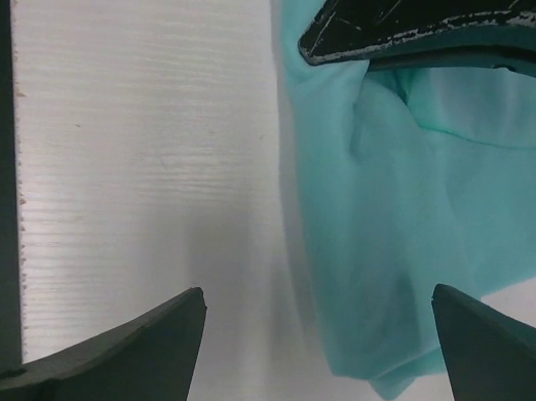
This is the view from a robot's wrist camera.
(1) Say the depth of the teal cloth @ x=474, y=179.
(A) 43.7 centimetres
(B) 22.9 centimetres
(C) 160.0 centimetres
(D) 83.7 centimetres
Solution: (B)
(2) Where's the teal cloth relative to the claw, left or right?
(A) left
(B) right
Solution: (B)
